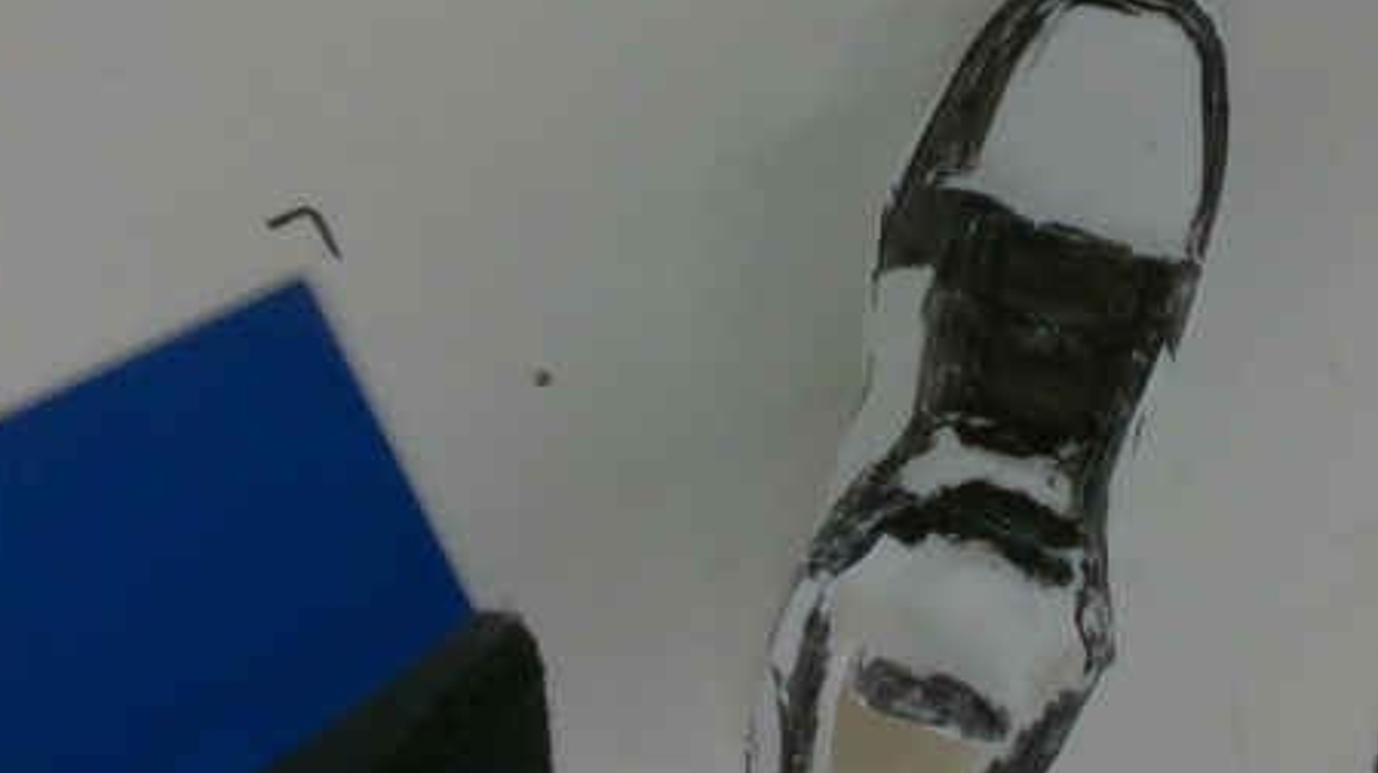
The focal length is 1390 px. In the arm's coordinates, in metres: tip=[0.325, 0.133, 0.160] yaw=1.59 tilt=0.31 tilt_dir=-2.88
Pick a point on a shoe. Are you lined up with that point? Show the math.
Shoe: pixel (943, 624)
Where the gripper would land: (978, 537)
Gap right in the image ≈ -0.004 m
Gap up in the image ≈ -0.012 m
Image right, in the arm's axes = (cos(yaw), sin(yaw)) = (cos(1.59), sin(1.59)) = (-0.019, 1.000)
Image up, in the arm's axes = (-sin(yaw), cos(yaw)) = (-1.000, -0.019)
Move = gap right · image right + gap up · image up = -0.004 · (-0.019, 1.000) + (-0.012) · (-1.000, -0.019) = (0.012, -0.004) m
Goal = tip + move = (0.325, 0.133) + (0.012, -0.004) = (0.337, 0.129) m
Distance to move = √(0.012² + (-0.004)²) = 0.013 m
Lined up (within 0.02 m)? 0.013 < 0.02, so yes
